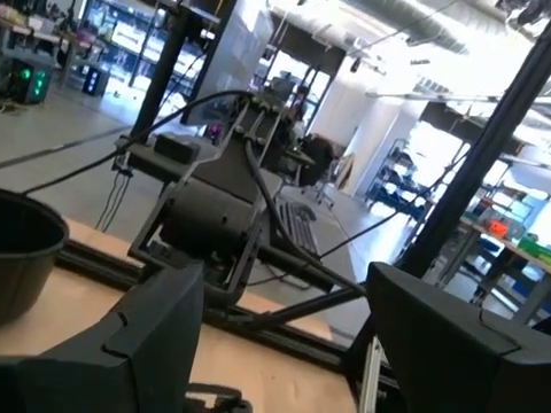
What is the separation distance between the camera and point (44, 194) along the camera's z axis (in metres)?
2.600

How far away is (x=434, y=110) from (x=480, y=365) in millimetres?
5931

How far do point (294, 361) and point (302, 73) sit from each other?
200.61 inches

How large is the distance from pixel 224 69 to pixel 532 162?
535.6 centimetres

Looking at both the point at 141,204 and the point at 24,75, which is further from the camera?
the point at 24,75

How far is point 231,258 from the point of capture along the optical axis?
27.0 cm

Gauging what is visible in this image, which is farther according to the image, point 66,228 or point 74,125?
point 74,125

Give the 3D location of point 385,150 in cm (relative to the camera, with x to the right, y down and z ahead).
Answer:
(158.0, -80.6, 552.5)

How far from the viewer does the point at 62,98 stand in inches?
195.55

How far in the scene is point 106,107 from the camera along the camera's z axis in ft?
16.655

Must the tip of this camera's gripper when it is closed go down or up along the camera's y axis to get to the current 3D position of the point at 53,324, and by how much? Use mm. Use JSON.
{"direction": "down", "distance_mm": 149}

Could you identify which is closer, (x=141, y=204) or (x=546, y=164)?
(x=141, y=204)

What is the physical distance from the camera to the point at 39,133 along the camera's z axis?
11.771ft

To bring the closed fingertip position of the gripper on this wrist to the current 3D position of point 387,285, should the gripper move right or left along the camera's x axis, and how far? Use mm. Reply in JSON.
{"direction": "right", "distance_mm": 25}

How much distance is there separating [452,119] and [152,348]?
237.19 inches

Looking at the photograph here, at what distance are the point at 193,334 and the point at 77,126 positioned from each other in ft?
16.337

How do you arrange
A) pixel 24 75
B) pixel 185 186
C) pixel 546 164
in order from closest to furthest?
1. pixel 185 186
2. pixel 24 75
3. pixel 546 164

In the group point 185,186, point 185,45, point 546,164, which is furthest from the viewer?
point 546,164

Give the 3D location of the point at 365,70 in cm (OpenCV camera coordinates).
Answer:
(126.0, -191.6, 534.7)

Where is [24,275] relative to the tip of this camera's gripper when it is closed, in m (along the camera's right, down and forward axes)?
(-0.307, 0.064, 0.318)

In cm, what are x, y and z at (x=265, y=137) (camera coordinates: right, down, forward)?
(-1.0, -6.8, 36.5)

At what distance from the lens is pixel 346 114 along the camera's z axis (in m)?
5.510

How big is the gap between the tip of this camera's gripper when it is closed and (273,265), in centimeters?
91.3

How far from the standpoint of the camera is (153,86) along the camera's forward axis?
103.6cm

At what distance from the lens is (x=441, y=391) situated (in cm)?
7.4

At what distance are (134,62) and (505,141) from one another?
206.41 inches

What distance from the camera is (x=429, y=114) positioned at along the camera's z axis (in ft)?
17.768
